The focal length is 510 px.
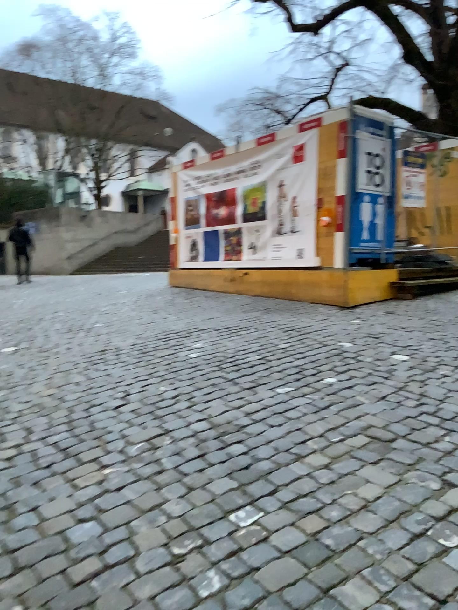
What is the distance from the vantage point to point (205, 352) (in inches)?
190

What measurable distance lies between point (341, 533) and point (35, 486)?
1.49m

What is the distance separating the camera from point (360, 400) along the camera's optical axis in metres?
3.48

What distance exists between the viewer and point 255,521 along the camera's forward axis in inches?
84.5

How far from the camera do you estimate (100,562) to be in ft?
6.33

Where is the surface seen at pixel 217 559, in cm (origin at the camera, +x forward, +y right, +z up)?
(192, -4, -99)

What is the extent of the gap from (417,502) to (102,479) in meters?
1.51

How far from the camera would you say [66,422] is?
330 centimetres

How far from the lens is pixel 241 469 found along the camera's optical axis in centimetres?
259

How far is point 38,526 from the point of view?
218 centimetres

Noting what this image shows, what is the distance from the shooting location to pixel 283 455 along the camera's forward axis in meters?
2.74

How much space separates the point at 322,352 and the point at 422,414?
1571 mm

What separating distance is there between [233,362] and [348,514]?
7.87ft

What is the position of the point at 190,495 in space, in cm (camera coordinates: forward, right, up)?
(237, -17, -92)

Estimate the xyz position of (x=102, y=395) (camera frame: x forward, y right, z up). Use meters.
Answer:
(3.76, -0.93, -0.72)

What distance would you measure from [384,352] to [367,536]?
276cm

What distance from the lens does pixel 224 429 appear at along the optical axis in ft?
10.2
